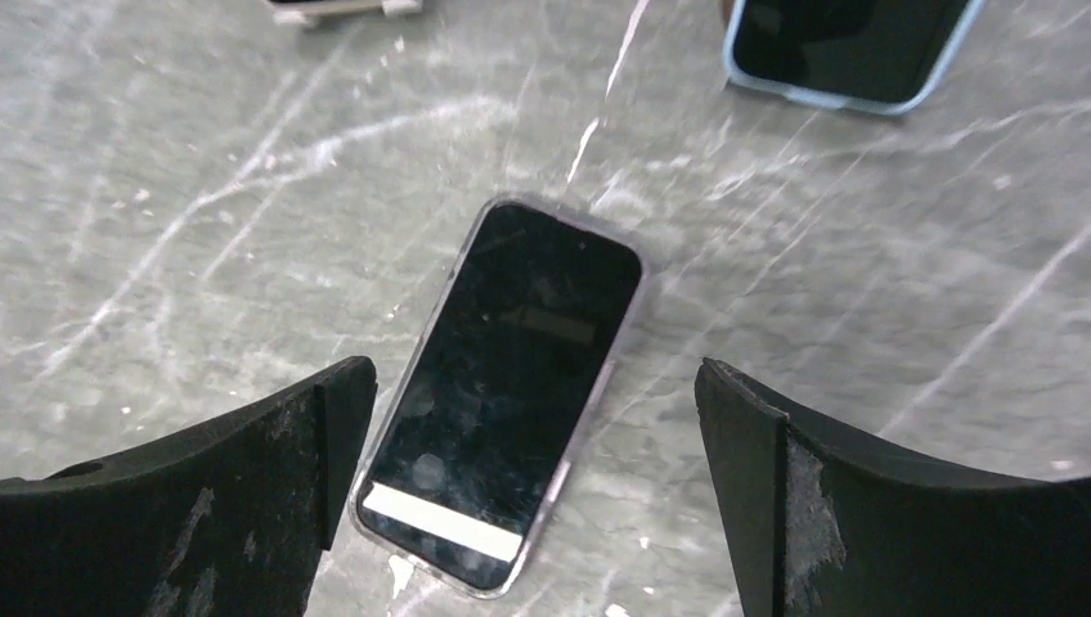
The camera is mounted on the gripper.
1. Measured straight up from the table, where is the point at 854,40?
3.4 centimetres
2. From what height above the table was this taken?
22.9 centimetres
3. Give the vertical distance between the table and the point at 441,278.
0.0 centimetres
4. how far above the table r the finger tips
8.1 centimetres
